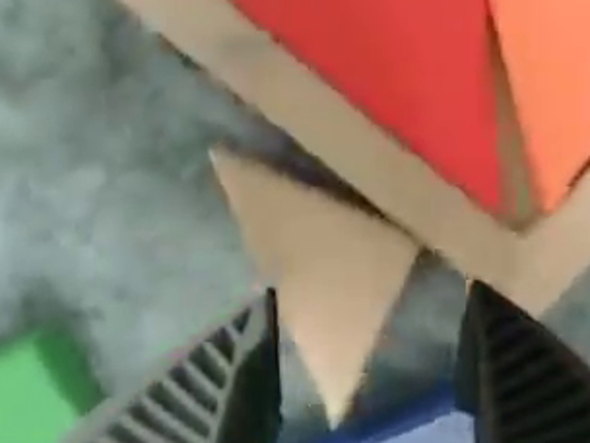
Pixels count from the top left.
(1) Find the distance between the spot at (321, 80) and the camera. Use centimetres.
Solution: Around 11.5cm
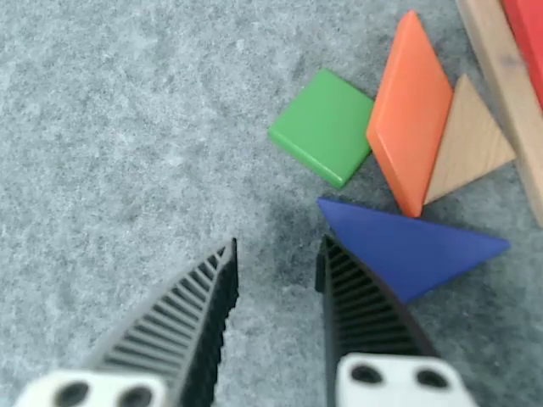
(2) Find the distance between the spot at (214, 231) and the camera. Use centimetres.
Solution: Around 14.9cm
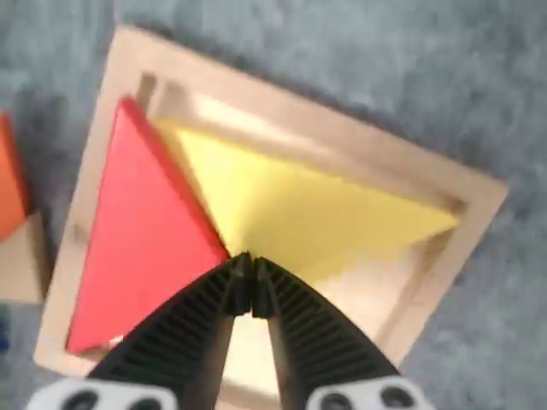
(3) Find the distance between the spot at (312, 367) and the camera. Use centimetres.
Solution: Around 8.2cm
